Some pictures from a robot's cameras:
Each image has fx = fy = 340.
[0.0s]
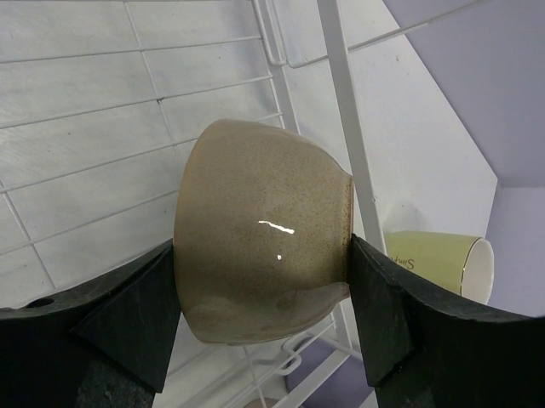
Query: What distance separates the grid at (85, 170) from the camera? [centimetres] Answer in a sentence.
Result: It's 20.5 centimetres away.
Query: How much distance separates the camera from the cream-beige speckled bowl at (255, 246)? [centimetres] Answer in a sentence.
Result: The depth is 12.1 centimetres.
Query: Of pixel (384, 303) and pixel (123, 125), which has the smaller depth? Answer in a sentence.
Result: The closer one is pixel (384, 303).
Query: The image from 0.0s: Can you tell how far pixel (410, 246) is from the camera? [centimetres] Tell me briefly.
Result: 35.4 centimetres.
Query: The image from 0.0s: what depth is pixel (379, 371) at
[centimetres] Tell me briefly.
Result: Looks like 9.9 centimetres.
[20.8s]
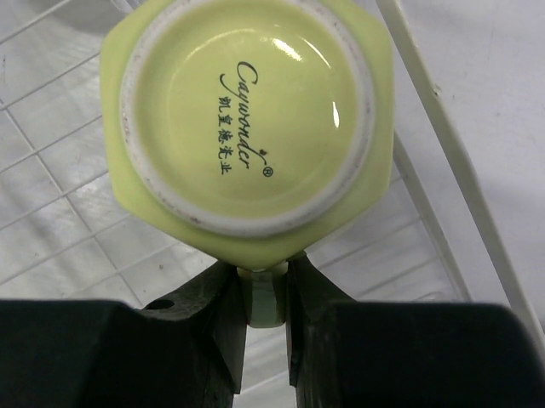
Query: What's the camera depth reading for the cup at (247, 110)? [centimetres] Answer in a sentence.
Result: The camera is 8.6 centimetres from the cup at (247, 110).
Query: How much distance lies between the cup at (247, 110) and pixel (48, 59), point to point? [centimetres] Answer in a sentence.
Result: I get 19.6 centimetres.
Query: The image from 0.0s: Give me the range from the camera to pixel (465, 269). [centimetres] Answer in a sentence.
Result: I'd estimate 30.5 centimetres.
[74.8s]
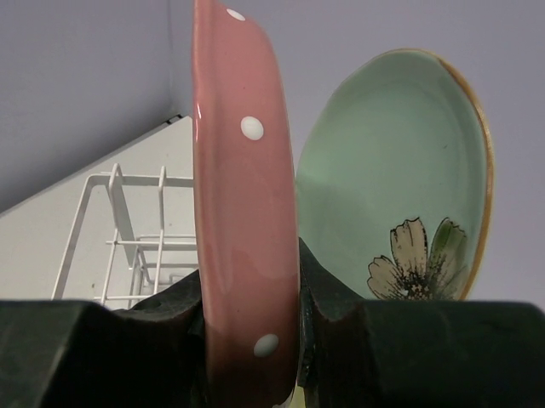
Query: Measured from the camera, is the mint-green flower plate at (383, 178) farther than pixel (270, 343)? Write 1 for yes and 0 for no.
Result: 1
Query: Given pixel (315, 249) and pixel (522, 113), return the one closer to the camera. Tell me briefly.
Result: Pixel (315, 249), by the look of it.
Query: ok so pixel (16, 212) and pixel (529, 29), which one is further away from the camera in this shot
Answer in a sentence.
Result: Pixel (16, 212) is farther.
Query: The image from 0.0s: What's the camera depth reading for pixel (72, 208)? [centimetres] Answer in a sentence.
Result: It's 20.2 centimetres away.
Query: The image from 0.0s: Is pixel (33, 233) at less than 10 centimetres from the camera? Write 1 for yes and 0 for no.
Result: 0
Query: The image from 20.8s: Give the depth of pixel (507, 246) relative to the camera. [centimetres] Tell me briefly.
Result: Around 24.0 centimetres.
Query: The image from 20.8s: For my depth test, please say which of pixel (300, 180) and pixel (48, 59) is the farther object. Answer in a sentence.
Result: The more distant is pixel (48, 59).
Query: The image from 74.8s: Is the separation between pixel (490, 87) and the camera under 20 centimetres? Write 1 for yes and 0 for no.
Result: 0
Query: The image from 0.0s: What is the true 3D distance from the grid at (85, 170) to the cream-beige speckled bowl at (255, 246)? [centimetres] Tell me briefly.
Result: Around 14.4 centimetres.
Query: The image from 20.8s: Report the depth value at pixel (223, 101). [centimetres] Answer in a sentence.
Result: It's about 8.6 centimetres away.
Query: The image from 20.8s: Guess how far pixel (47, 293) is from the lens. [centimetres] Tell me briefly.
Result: Roughly 23.9 centimetres from the viewpoint.
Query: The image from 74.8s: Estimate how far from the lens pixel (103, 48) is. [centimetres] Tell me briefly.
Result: Somewhere near 51.1 centimetres.
